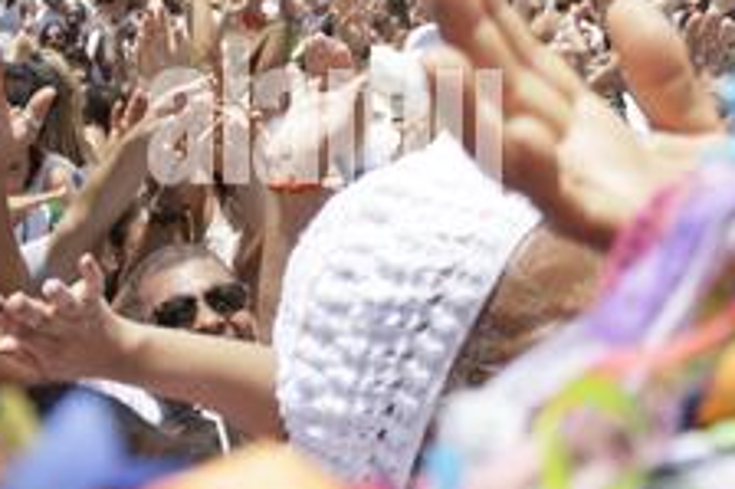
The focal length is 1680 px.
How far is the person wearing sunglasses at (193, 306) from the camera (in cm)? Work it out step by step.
Endpoints: (178, 243), (178, 459)
Physical size ≈ 36.7 cm
Apparent size = 459 - 243 = 216 px
Distance = focal length × physical size / apparent size = 1680 × 36.7 / 216 = 285.4 cm
